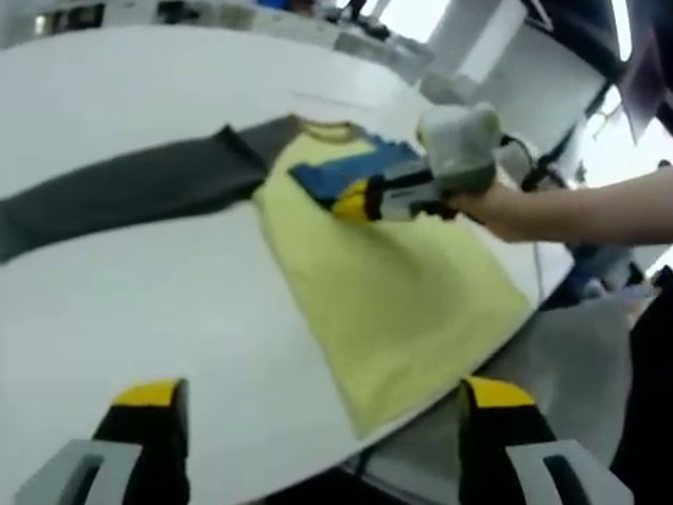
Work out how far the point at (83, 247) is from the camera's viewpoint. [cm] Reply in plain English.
The point at (83, 247) is at a depth of 18.7 centimetres.

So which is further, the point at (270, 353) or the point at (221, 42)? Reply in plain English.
Depth comparison of the point at (270, 353) and the point at (221, 42): the farther is the point at (221, 42).

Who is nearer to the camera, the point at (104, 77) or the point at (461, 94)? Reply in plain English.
Looking at the point at (104, 77) and the point at (461, 94), the camera sits closer to the point at (104, 77).

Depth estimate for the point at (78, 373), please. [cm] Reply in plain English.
Relative to the camera, the point at (78, 373) sits at a depth of 13.4 centimetres.

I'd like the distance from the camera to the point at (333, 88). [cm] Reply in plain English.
In camera coordinates, the point at (333, 88) has a depth of 66.8 centimetres.

